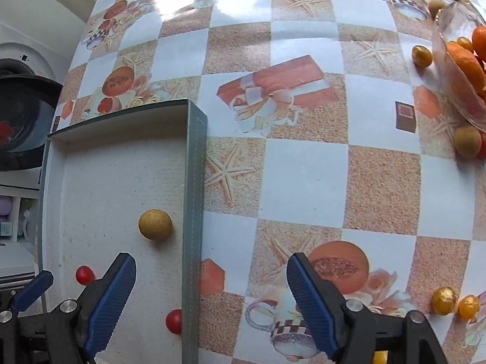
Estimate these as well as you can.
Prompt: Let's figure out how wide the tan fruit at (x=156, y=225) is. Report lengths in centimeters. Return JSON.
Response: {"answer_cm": 2.8}

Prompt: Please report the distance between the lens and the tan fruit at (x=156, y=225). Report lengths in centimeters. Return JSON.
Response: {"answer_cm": 19.1}

